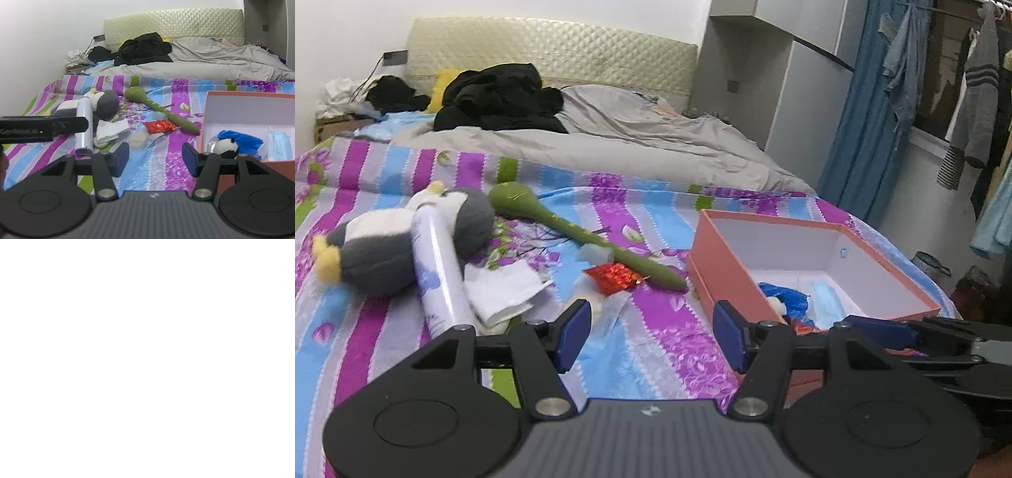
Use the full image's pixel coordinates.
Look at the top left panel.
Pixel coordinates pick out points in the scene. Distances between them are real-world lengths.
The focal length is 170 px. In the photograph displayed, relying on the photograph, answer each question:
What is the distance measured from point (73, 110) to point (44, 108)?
0.46m

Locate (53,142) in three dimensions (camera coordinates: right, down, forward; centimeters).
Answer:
(-35.9, 9.2, 55.1)

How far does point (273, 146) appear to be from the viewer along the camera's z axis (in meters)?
0.33

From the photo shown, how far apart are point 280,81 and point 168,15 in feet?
5.26

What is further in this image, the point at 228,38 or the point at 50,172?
the point at 228,38

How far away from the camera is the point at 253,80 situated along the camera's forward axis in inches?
27.61

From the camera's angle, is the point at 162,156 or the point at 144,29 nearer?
the point at 162,156

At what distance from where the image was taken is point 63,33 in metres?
1.72

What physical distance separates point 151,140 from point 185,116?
7.08 inches

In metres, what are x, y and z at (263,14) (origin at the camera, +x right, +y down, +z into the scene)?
(1.528, -1.370, 1.435)

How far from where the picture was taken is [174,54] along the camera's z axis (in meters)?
1.15

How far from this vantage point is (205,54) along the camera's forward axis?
104.1cm

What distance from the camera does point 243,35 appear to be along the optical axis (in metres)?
1.64

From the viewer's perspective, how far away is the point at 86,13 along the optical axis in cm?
188.7

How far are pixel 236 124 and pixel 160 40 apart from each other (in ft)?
3.47

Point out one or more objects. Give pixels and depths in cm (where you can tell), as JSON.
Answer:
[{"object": "white spray can", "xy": [84, 140], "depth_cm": 47.2}, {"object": "blue face mask", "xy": [279, 144], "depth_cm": 32.1}, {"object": "long green plush", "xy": [159, 109], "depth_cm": 62.0}, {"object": "orange box", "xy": [285, 169]}, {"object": "folded white cloth", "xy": [110, 132], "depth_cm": 53.8}, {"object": "red foil wrapper", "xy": [158, 126], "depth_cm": 52.4}]

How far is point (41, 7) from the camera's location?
122.8cm

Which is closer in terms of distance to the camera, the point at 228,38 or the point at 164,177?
the point at 164,177
